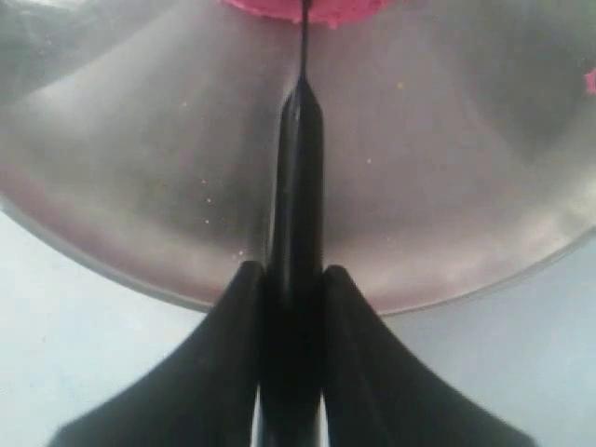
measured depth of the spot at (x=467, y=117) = 5.2 inches.
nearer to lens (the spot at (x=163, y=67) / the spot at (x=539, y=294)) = The spot at (x=163, y=67).
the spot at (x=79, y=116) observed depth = 5.0 inches.
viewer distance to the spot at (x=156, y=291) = 5.3 inches.
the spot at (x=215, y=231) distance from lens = 5.2 inches.
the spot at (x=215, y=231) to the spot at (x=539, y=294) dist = 4.1 inches.
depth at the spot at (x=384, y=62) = 5.1 inches.
